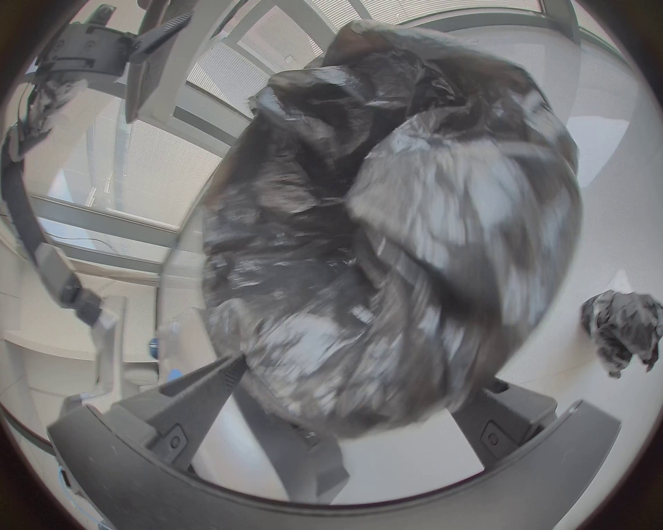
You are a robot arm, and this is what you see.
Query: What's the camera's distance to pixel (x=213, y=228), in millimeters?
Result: The camera is 147 millimeters from pixel (x=213, y=228).
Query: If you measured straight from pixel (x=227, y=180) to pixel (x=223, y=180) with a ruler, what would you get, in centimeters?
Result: Somewhere around 0.4 centimeters.
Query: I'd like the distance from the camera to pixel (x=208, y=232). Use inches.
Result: About 5.7 inches.
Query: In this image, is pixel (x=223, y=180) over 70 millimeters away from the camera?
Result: yes
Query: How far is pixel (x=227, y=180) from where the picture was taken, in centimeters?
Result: Looks like 15.1 centimeters.
